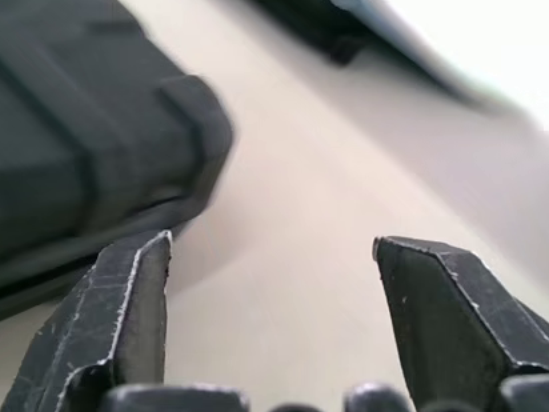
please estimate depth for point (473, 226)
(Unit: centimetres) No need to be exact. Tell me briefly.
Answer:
Relative to the camera, point (473, 226) sits at a depth of 32 centimeters.
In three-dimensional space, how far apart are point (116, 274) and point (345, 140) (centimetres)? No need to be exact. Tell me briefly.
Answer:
The distance of point (116, 274) from point (345, 140) is about 25 centimeters.
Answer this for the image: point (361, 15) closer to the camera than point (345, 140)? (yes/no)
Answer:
no
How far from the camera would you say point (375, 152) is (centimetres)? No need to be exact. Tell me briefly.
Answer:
The camera sees point (375, 152) at a depth of 32 centimeters.
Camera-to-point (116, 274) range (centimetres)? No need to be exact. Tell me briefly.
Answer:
Point (116, 274) is at a depth of 8 centimeters.
